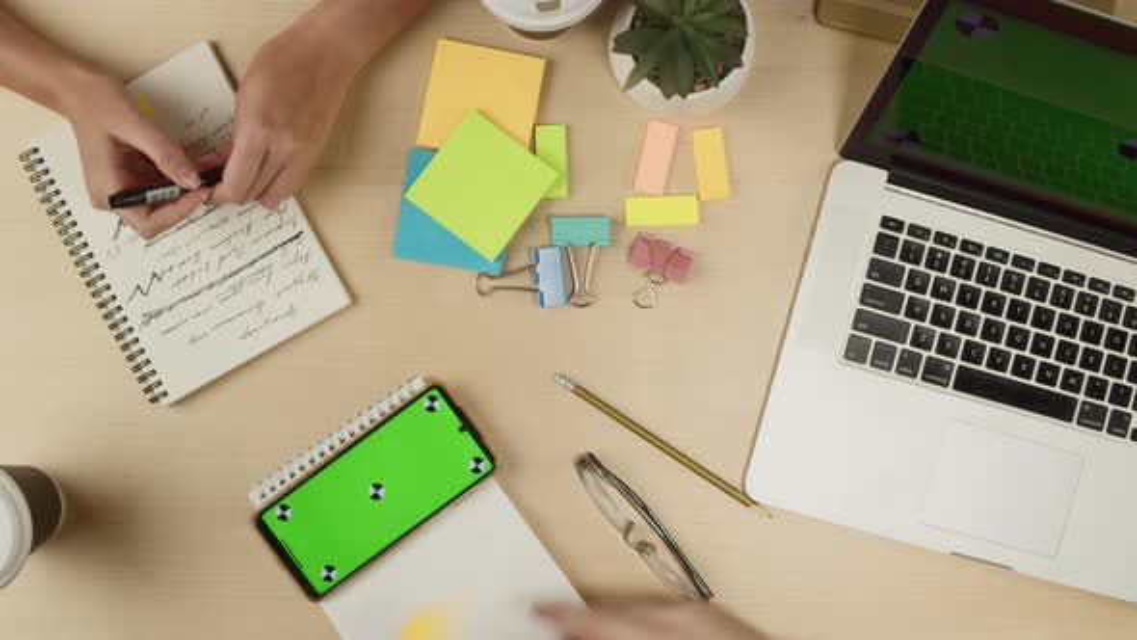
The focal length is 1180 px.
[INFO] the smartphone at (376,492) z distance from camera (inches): 31.5
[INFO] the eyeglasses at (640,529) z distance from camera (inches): 32.1
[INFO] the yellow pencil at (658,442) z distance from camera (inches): 31.8
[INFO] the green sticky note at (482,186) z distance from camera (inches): 31.8
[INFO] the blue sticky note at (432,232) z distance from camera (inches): 32.0
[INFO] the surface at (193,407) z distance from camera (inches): 31.9
